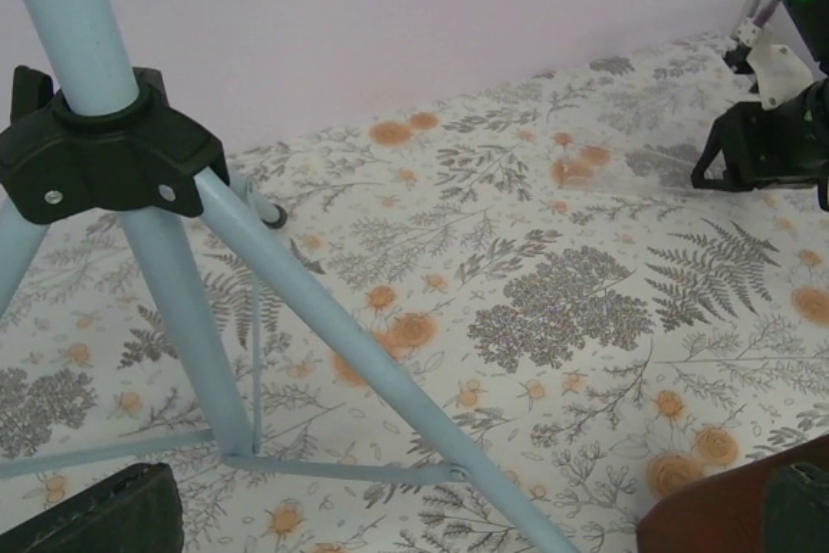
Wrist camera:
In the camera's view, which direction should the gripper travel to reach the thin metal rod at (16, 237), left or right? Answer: Left.
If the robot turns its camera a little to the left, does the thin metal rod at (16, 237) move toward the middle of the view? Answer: Yes.
